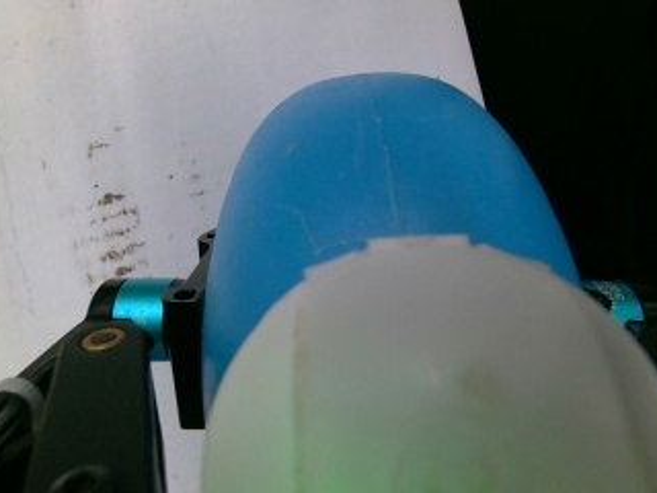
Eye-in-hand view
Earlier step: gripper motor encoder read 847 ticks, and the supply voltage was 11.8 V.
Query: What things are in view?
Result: A rounded blue object, a rounded translucent white piece, black brackets with shiny teal parts, some cables, and a pale surface with brown marks.
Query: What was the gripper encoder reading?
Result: 847 ticks
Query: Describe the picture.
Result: A close-up shows a smooth rounded blue form behind a translucent whitish dome, with black and teal mechanical parts at the sides, over a pale, marked surface next to a dark area.
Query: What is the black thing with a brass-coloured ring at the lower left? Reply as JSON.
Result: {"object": "black mechanical arm or bracket"}
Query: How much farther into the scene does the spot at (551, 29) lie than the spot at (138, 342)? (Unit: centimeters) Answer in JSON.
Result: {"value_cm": 20.5}
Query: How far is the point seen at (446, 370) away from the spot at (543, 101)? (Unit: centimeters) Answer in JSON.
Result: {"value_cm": 29.1}
